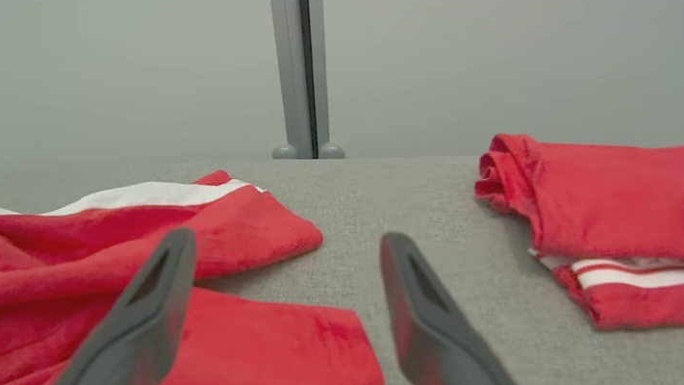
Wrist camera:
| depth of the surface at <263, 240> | 26.6 cm. |
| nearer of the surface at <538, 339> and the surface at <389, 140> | The surface at <538, 339>. |
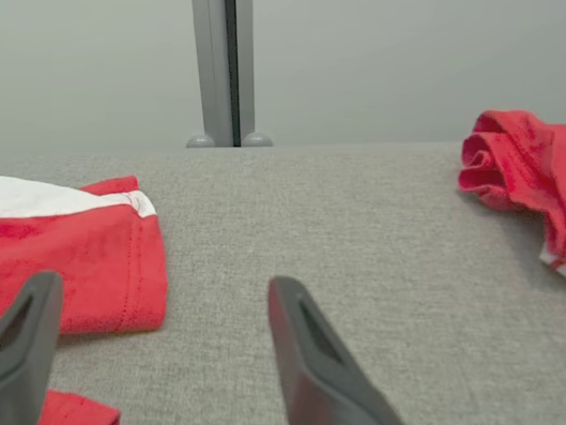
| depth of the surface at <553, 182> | 25.4 cm. |
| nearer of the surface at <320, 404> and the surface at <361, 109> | The surface at <320, 404>. |
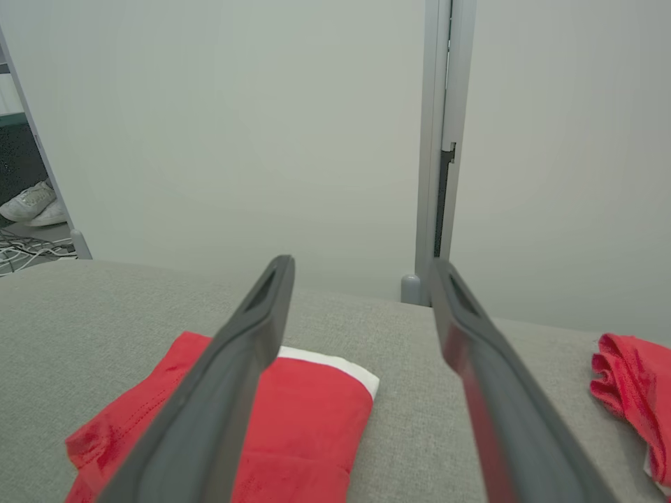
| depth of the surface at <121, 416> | 21.2 cm. |
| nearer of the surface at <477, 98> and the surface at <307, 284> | The surface at <477, 98>. |
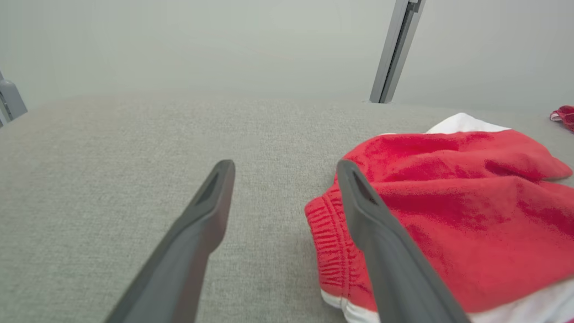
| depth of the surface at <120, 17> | 61.3 cm. |
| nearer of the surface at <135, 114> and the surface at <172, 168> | The surface at <172, 168>. |
